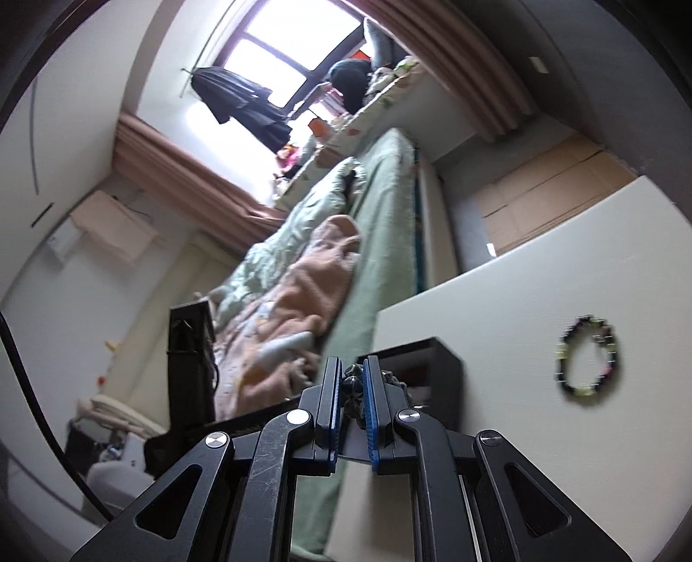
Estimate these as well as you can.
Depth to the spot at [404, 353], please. 0.257 meters
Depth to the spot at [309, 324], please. 0.492 meters
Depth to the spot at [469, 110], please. 1.039 meters
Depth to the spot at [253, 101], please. 1.599 meters
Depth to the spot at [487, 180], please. 1.105 meters
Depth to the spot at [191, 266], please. 2.167 meters
